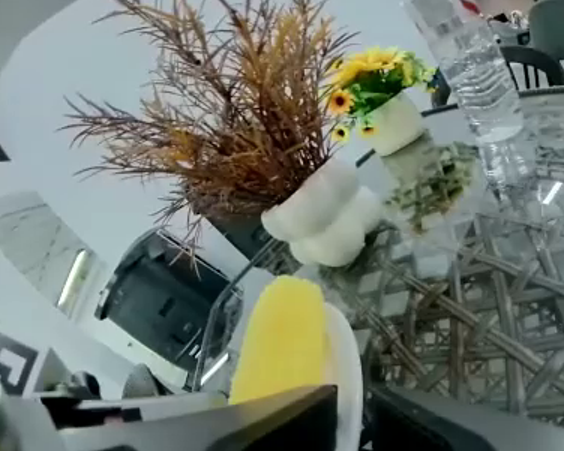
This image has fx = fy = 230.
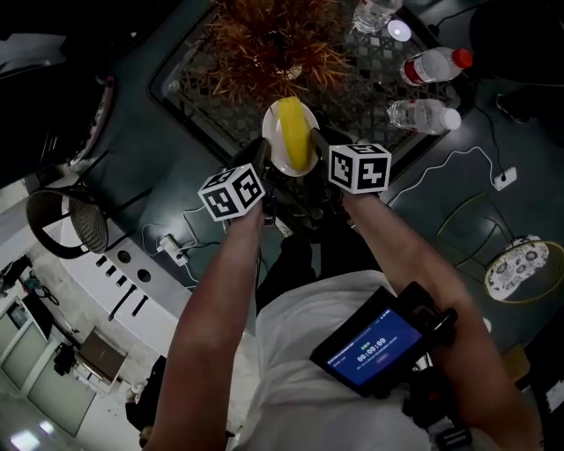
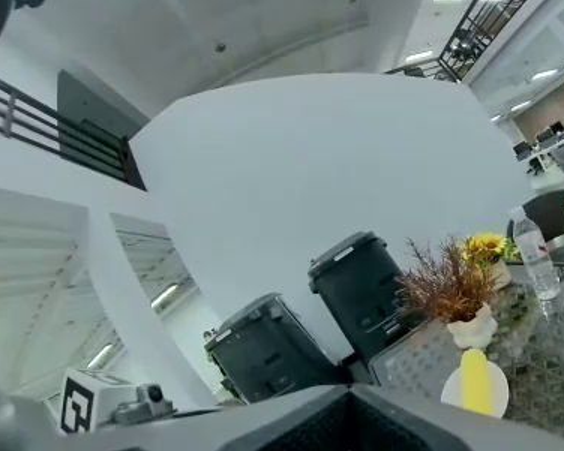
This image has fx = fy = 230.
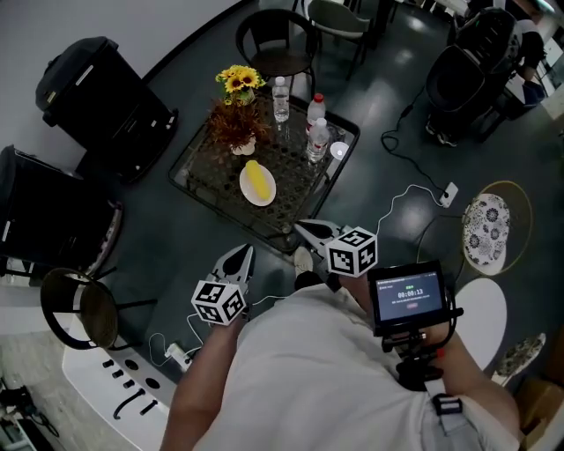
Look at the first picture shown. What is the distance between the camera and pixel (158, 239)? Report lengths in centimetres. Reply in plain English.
The photo places pixel (158, 239) at a depth of 137.0 centimeters.
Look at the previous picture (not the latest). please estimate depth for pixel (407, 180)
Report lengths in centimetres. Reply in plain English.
The photo places pixel (407, 180) at a depth of 212.6 centimeters.
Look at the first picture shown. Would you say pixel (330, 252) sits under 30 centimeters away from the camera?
Yes
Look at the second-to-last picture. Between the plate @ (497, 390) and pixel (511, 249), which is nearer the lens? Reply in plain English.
Looking at pixel (511, 249) and the plate @ (497, 390), the camera sits closer to the plate @ (497, 390).
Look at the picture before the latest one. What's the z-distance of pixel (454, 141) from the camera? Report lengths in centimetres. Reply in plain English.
Relative to the camera, pixel (454, 141) sits at a depth of 216.9 centimeters.
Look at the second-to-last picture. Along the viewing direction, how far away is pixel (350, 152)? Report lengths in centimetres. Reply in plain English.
The camera's distance to pixel (350, 152) comes out to 230.4 centimeters.
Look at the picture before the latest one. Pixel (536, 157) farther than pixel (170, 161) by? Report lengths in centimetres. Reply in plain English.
The additional distance from the camera to pixel (536, 157), beyond pixel (170, 161), is 61.5 centimeters.
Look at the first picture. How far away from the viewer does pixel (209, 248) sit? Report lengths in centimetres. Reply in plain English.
The estimated depth of pixel (209, 248) from the camera is 191.4 centimeters.
